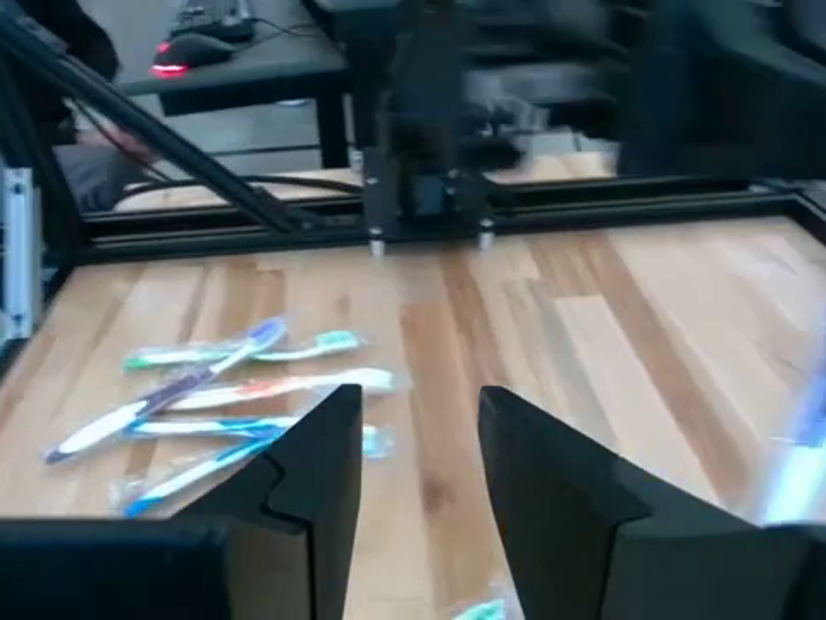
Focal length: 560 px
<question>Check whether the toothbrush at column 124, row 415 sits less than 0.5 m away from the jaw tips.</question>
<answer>Yes</answer>
